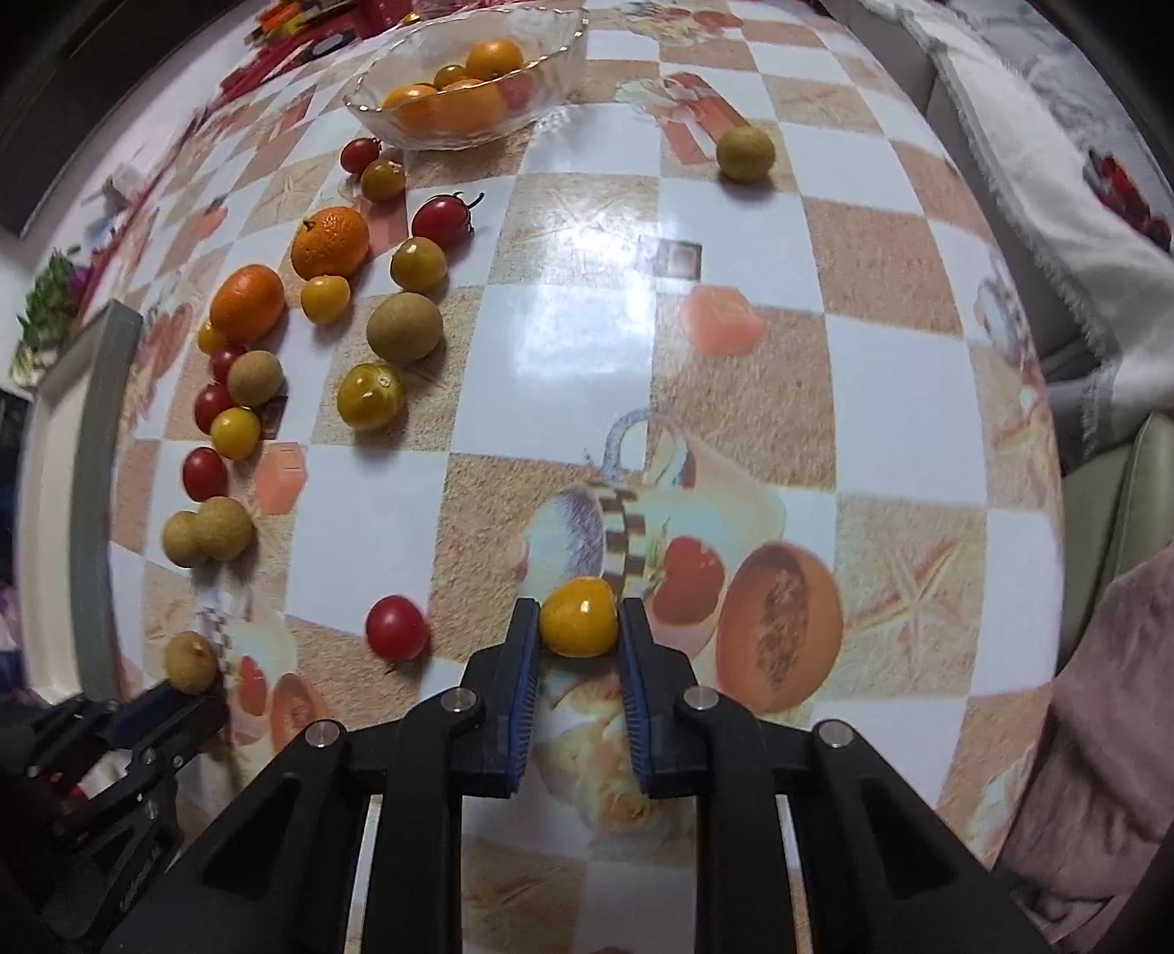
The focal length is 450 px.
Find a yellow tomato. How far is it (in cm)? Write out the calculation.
Location: (577, 617)
Opposite edges: (574, 579), (581, 656)
Size in the image = sqrt((581 - 574)^2 + (656 - 579)^2) = 77 px
Real size: about 2.0 cm
Depth = focal length * real size / size in the image = 450 * 2.0 / 77 = 11.7 cm
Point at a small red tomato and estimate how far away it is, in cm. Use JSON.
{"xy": [397, 630], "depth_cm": 12.2}
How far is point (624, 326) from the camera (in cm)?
14.4
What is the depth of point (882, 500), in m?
0.122
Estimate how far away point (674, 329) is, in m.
0.142
